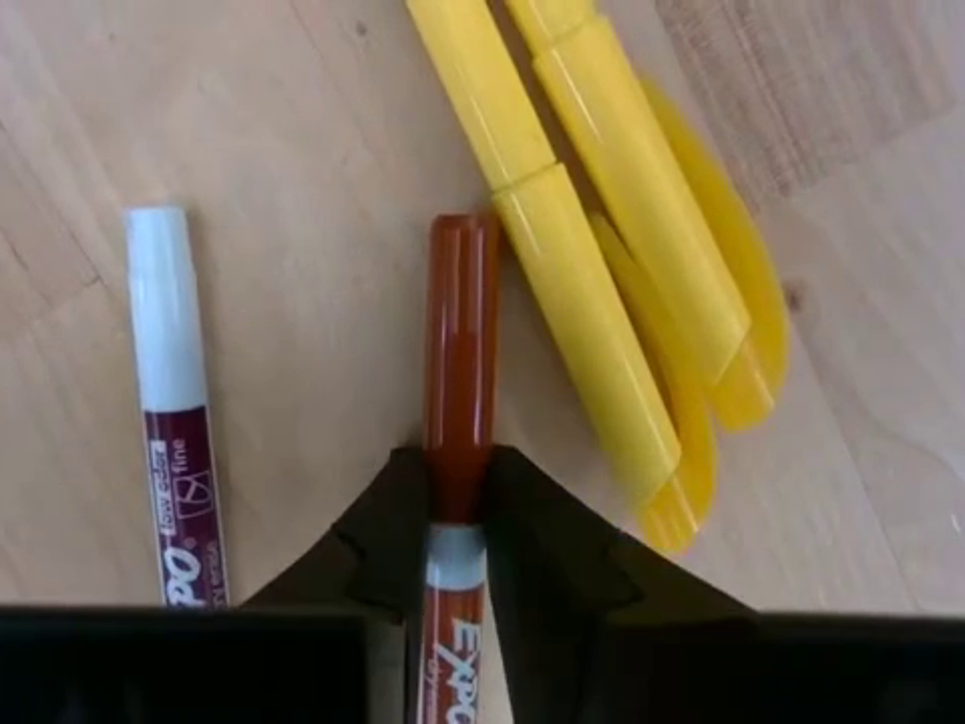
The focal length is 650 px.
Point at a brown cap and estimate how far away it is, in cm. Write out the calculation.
Pixel: (463, 234)
Edges: (454, 522), (465, 216)
Span in the image = sqrt((465 - 454)**2 + (522 - 216)**2) = 306 px
Real span ~ 4.4 cm
Distance from the camera = focal length * real span / span in the image = 650 * 4.4 / 306 = 9.3 cm
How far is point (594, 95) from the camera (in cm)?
8.5
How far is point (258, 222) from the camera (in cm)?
9.9
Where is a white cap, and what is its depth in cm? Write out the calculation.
Pixel: (163, 282)
Edges: (155, 208), (174, 410)
Span in the image = sqrt((174 - 155)**2 + (410 - 208)**2) = 203 px
Real span ~ 2.9 cm
Distance from the camera = focal length * real span / span in the image = 650 * 2.9 / 203 = 9.3 cm
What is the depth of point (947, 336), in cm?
10.3
